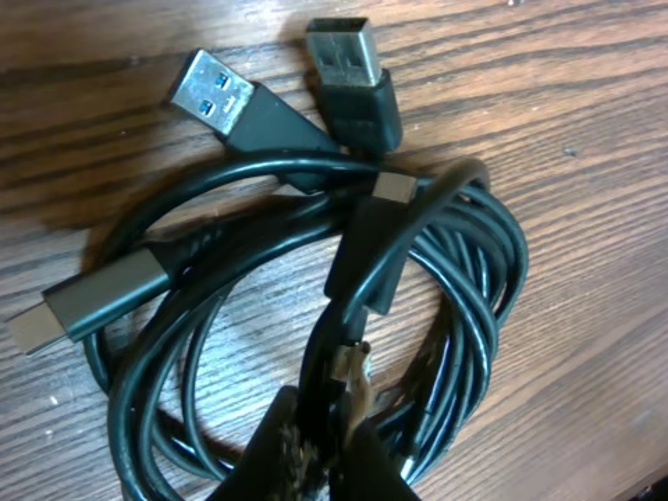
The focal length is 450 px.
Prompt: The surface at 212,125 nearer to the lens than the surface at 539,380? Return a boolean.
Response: True

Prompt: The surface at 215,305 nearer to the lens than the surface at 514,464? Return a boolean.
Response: True

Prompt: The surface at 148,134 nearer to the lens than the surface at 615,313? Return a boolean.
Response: True

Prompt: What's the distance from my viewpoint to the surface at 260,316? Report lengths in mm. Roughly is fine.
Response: 124 millimeters

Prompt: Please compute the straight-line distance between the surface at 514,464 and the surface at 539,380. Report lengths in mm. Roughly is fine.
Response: 57 millimeters

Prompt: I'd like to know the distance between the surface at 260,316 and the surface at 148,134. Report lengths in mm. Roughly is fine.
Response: 56 millimeters

